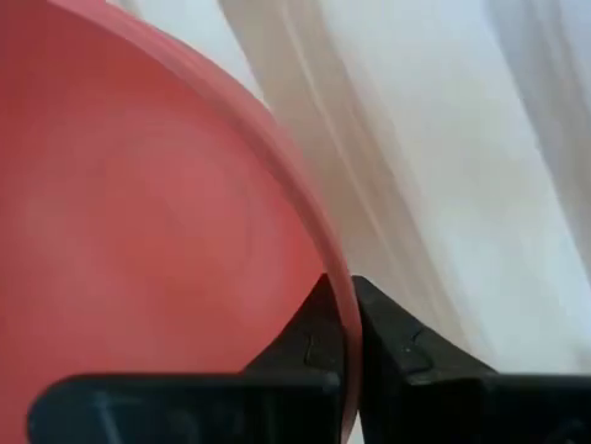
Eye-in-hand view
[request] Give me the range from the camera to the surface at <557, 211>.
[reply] 16.1 cm.
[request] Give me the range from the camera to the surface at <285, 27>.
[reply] 16.9 cm.
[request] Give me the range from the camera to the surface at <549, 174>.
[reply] 15.7 cm.
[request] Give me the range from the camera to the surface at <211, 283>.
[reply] 13.5 cm.
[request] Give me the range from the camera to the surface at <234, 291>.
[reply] 13.2 cm.
